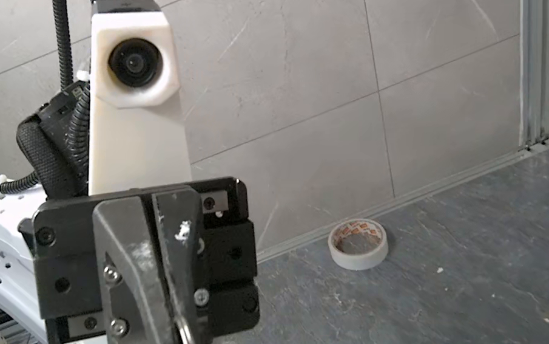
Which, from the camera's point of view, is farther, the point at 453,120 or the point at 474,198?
the point at 453,120

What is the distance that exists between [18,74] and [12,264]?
31.4 centimetres

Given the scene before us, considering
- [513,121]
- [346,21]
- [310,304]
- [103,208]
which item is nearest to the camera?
[103,208]

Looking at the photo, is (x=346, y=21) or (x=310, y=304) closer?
(x=310, y=304)

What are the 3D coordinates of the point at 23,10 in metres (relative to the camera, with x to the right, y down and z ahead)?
(-0.374, -0.225, 0.552)

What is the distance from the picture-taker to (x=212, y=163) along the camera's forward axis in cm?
73.1

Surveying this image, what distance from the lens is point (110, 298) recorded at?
161mm

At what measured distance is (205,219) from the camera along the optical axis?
0.667ft

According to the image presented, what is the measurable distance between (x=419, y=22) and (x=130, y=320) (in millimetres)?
709

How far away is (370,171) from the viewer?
0.83 metres

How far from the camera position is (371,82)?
75.1 centimetres

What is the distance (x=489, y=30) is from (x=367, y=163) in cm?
29.9

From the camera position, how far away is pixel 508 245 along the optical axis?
64.4cm

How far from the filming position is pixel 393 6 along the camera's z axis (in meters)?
0.71

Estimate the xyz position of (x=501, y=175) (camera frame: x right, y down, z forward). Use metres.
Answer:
(0.383, 0.003, 0.770)

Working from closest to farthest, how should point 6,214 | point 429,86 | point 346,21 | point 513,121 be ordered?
point 6,214 → point 346,21 → point 429,86 → point 513,121

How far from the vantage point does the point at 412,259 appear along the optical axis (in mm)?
662

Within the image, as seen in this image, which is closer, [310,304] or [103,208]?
[103,208]

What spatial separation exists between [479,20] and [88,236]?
781mm

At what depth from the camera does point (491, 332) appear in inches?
21.36

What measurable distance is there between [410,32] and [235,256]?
2.098 ft

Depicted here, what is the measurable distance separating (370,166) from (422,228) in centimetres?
15.7

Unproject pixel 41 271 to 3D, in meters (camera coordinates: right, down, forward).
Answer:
(-0.102, 0.040, 0.166)
